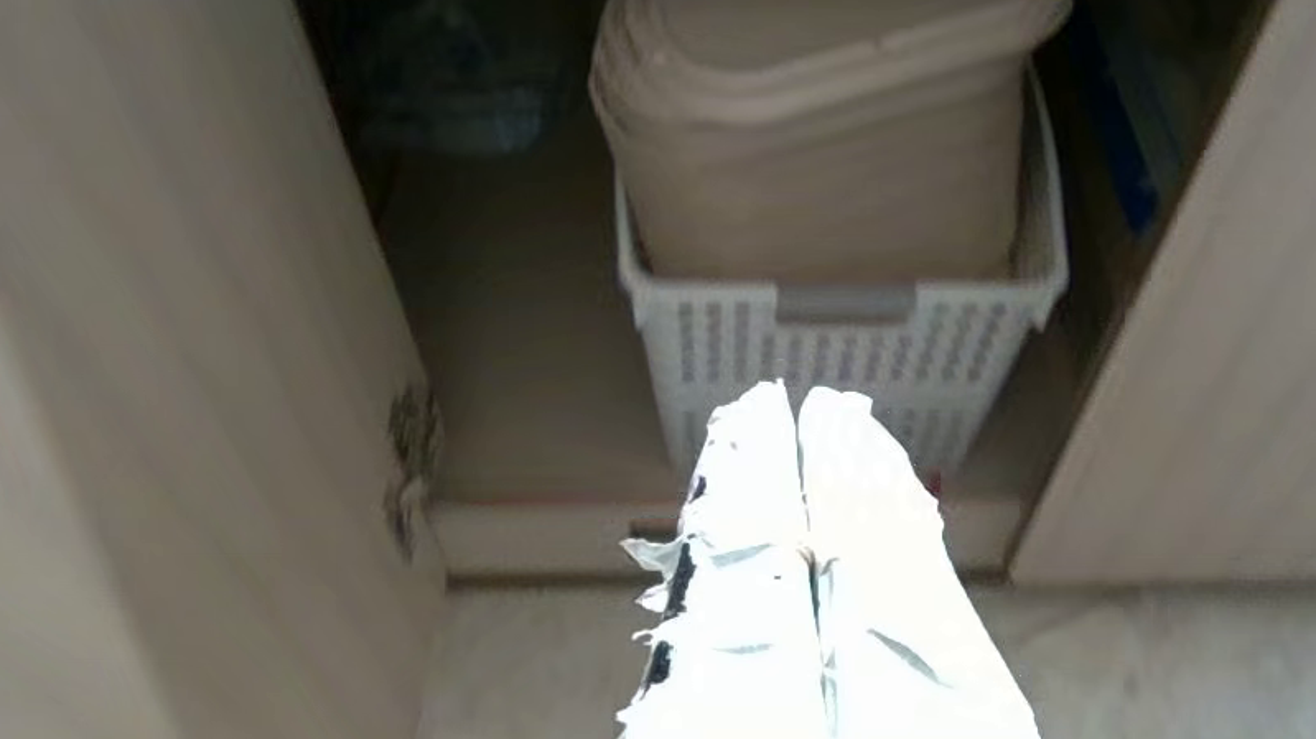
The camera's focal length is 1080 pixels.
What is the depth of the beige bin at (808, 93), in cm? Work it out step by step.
Physical span: about 22.4 cm
Edges: (596, 108), (1020, 80)
Span in pixels = sqrt((1020 - 596)^2 + (108 - 80)^2) = 425 px
Distance from the camera = focal length * physical span / span in pixels = 1080 * 22.4 / 425 = 56.9 cm
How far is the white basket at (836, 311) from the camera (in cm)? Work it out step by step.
Physical span: about 25.5 cm
Edges: (647, 360), (1065, 253)
Span in pixels = sqrt((1065 - 647)^2 + (360 - 253)^2) = 431 px
Distance from the camera = focal length * physical span / span in pixels = 1080 * 25.5 / 431 = 63.9 cm
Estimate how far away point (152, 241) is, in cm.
38.1
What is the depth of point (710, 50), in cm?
53.2
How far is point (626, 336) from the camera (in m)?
0.84
